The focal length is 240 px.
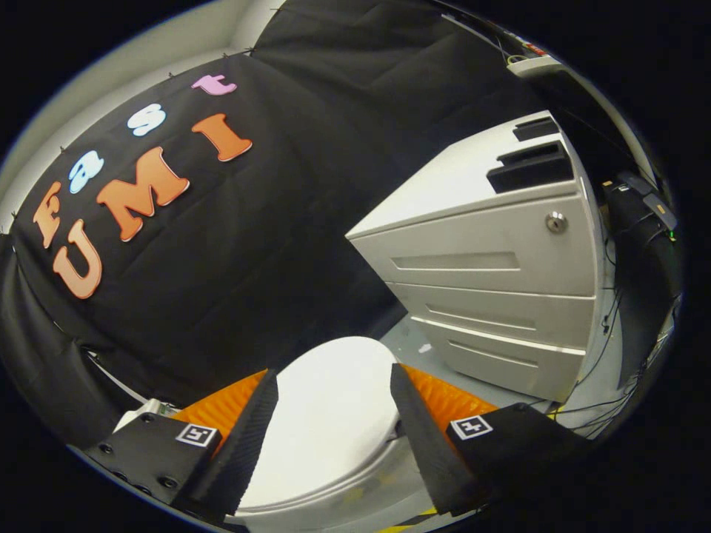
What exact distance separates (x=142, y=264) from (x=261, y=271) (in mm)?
527

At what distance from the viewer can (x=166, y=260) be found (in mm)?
721

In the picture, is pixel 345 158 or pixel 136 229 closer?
pixel 136 229

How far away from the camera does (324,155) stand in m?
1.005

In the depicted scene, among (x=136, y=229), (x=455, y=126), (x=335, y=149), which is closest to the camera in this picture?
(x=136, y=229)

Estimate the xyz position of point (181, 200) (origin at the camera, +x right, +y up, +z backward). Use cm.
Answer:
(-69.1, 31.6, -73.9)

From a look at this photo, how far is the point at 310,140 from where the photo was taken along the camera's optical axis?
96.7cm

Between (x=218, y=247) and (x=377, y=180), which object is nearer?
(x=218, y=247)

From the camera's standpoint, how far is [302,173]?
0.971m

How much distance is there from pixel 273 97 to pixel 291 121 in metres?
0.218

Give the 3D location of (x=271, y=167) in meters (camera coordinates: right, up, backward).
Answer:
(-0.351, 0.493, -0.901)

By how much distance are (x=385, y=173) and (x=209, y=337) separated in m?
1.259

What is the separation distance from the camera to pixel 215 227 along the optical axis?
820mm

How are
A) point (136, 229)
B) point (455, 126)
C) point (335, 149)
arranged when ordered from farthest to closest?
point (335, 149) → point (455, 126) → point (136, 229)

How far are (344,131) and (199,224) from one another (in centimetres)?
87.0

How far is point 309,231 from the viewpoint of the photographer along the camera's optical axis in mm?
1015

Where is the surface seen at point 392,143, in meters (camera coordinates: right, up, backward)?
(0.212, 0.748, -1.108)

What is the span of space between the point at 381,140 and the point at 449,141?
1.247 feet

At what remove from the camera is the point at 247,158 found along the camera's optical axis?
0.849m

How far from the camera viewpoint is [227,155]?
32.10 inches

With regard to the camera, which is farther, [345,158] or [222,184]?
[345,158]

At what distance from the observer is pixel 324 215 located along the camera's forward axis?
40.87 inches

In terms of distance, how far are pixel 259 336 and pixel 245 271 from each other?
0.348m
